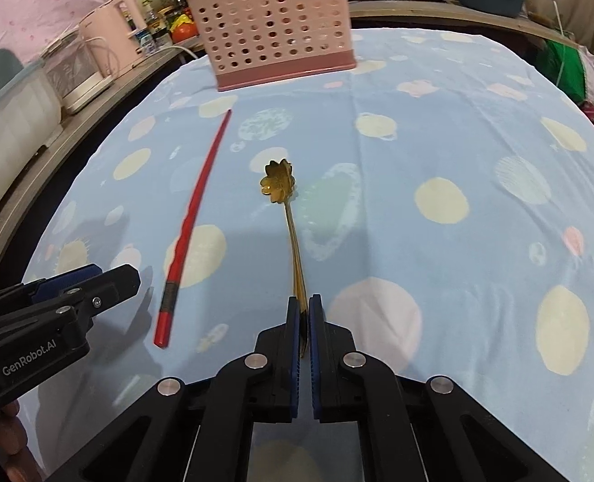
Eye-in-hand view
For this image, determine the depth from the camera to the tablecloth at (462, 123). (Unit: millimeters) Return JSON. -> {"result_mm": 184}
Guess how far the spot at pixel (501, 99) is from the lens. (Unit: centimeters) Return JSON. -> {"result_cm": 19.7}
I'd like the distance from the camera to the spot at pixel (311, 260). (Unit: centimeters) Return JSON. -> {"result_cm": 14.7}
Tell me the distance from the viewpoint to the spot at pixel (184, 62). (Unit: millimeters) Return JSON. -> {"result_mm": 572}
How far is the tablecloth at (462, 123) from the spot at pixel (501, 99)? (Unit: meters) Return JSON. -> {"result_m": 0.084}
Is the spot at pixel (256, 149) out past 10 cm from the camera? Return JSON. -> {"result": true}
